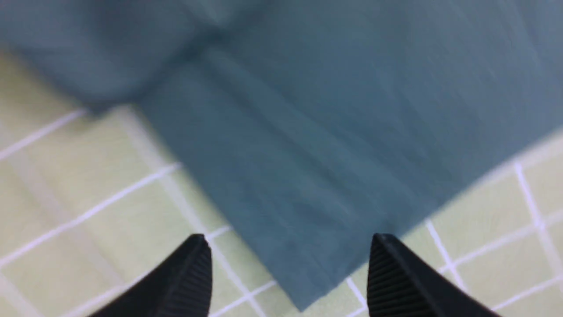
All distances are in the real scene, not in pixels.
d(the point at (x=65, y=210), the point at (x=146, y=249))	4 cm
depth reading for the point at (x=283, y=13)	15 cm
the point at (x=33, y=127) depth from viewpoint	16 cm
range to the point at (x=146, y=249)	18 cm
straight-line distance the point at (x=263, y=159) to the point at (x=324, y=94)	4 cm
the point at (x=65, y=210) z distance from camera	17 cm
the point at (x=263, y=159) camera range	17 cm
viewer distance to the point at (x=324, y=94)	17 cm
